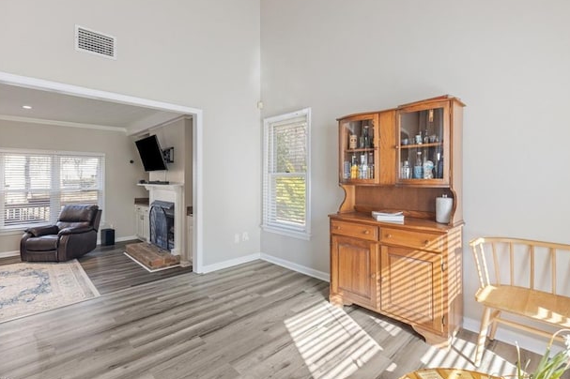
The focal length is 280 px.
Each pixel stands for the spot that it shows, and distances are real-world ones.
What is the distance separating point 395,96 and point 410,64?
1.08ft

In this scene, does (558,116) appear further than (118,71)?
No

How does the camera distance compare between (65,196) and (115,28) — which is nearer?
(115,28)

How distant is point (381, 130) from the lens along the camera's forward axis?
8.94ft

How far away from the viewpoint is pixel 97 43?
9.90ft

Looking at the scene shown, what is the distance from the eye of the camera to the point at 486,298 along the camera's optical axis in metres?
2.06

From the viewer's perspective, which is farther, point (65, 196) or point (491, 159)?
point (65, 196)

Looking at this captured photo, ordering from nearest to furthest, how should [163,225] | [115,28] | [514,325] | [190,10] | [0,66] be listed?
[514,325]
[0,66]
[115,28]
[190,10]
[163,225]

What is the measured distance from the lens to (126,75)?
3.23 m

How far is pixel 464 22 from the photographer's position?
8.31 ft

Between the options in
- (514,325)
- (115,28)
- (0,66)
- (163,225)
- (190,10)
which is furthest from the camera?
(163,225)

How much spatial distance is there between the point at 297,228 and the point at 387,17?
2.79 meters

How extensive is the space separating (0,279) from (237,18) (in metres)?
5.08

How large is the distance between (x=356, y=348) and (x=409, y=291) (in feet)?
2.18

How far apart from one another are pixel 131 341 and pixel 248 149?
2928 millimetres

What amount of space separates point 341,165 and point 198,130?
207 centimetres

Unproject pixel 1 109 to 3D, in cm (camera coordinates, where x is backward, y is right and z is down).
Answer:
(-496, -503, -142)

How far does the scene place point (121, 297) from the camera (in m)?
3.25

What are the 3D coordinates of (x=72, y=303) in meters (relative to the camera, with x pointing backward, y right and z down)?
(-3.11, -2.33, 1.25)

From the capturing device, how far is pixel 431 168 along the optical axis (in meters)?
2.47

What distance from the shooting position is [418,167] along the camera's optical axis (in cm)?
255

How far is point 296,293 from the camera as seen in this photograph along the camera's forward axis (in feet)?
11.0

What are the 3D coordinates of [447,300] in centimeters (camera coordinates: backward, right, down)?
(-227, 129, 88)
